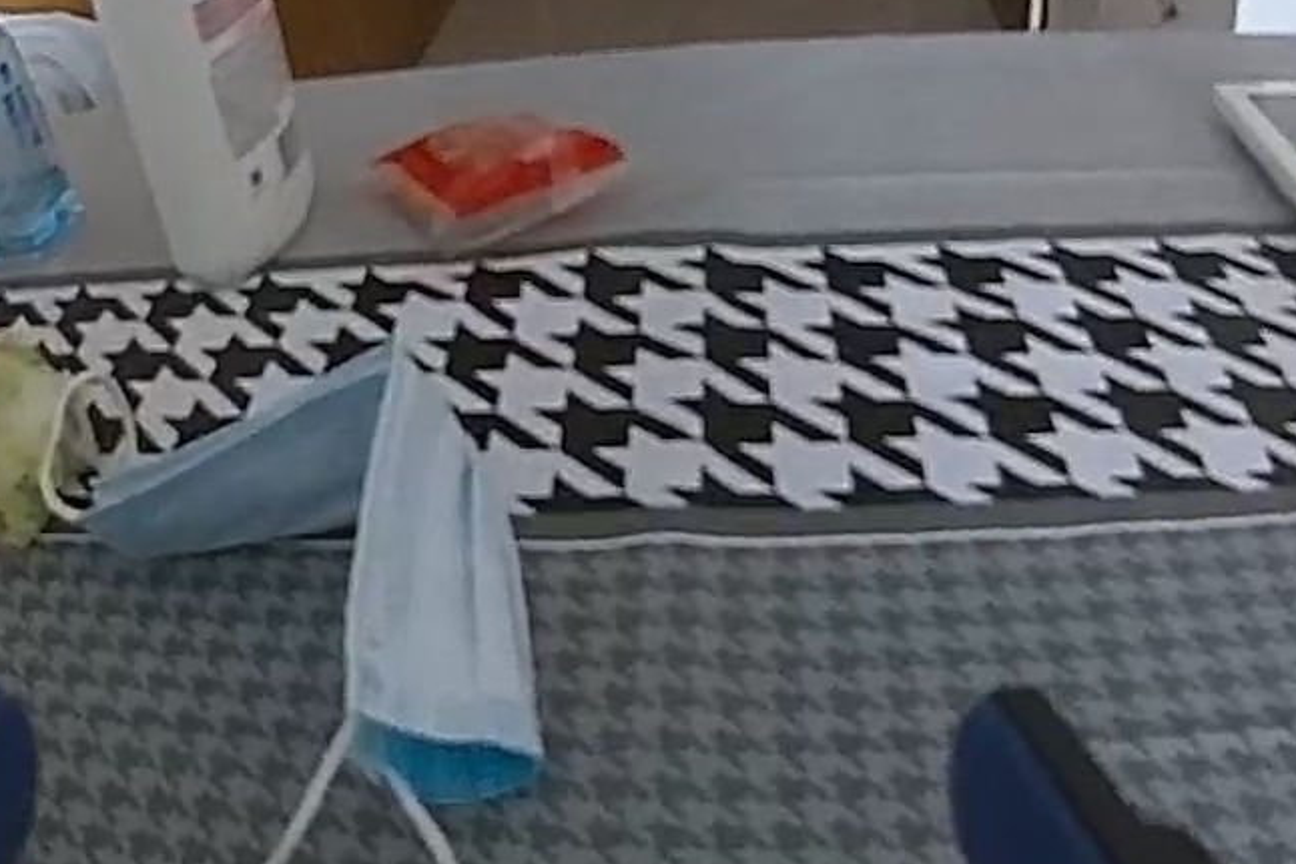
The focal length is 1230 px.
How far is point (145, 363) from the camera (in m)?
0.370
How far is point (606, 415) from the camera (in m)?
0.314
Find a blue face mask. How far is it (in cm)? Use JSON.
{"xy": [438, 626], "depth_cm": 23.0}
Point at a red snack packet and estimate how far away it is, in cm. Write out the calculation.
Location: (470, 183)
Endpoints: (402, 209), (597, 134)
Apparent span = √((597 − 402)² + (209 − 134)²) = 209 px
True span ≈ 6.8 cm
Depth = focal length × true span / apparent span = 1230 × 6.8 / 209 = 40.0 cm
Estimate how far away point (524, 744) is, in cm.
21.8
